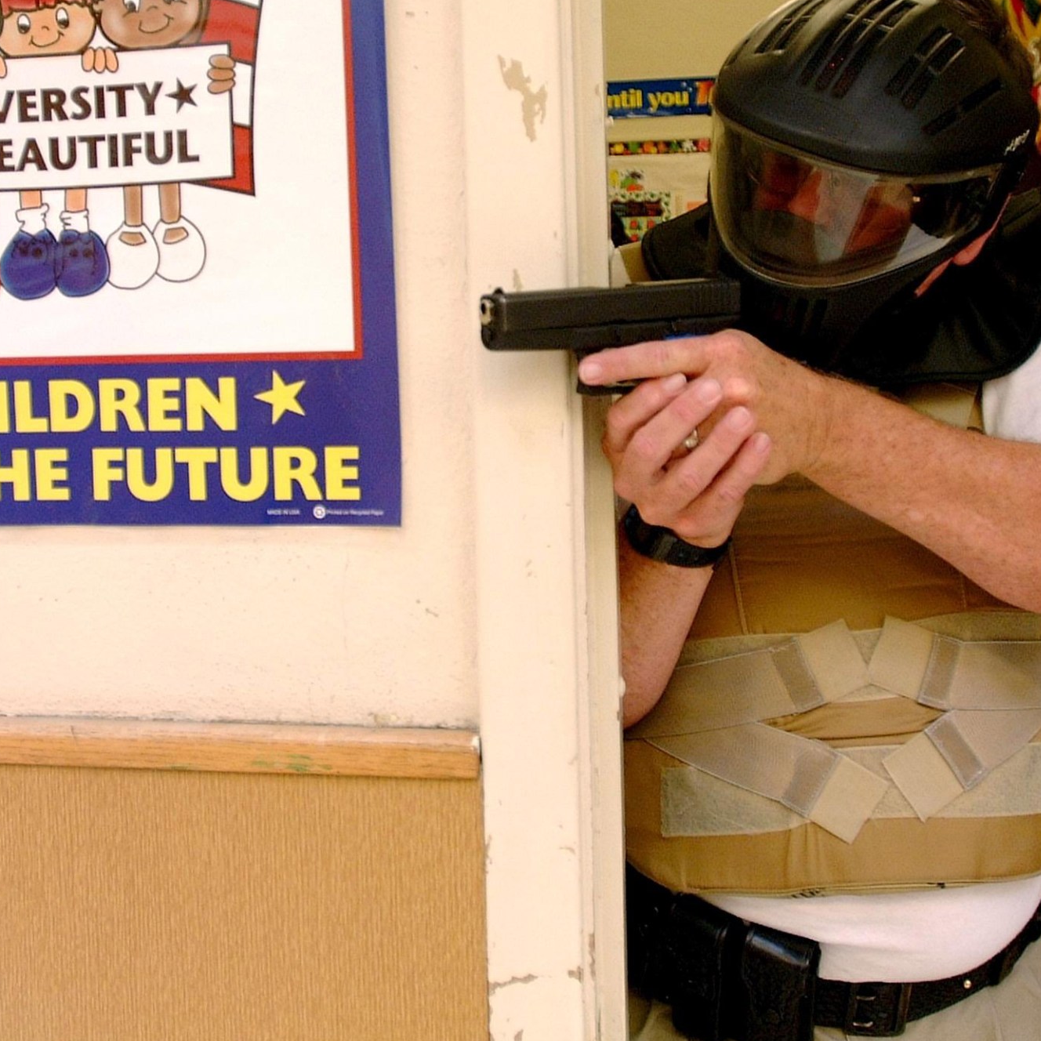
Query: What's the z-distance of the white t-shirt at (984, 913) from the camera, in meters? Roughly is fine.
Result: 1.47m
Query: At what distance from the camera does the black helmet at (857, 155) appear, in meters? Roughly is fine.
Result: 1.33m
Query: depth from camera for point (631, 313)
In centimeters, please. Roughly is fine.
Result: 121cm
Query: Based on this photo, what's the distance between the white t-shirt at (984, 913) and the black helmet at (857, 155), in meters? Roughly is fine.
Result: 0.67m
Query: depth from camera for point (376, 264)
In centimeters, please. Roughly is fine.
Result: 127cm
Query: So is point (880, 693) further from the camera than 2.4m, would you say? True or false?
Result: false
